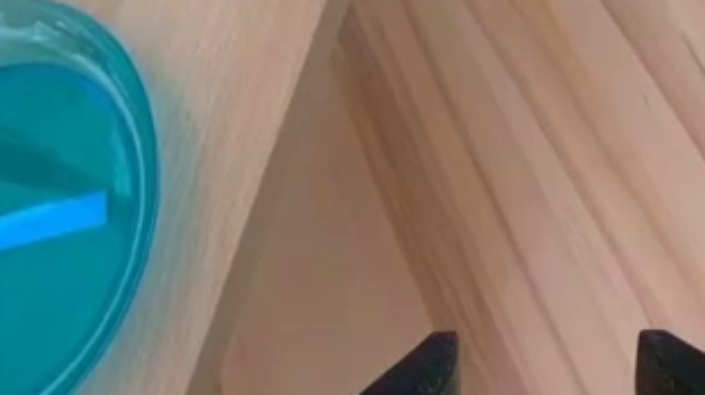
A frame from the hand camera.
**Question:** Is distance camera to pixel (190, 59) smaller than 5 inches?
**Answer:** No

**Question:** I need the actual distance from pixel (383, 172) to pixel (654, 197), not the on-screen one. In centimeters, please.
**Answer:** Close to 13 centimeters.

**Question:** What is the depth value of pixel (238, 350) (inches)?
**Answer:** Estimated at 15 inches.

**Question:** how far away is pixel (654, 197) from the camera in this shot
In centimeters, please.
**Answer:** Roughly 31 centimeters.

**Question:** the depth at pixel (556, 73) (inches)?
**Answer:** About 14 inches.

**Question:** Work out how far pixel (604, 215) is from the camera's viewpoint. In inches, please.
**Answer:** 13 inches or so.

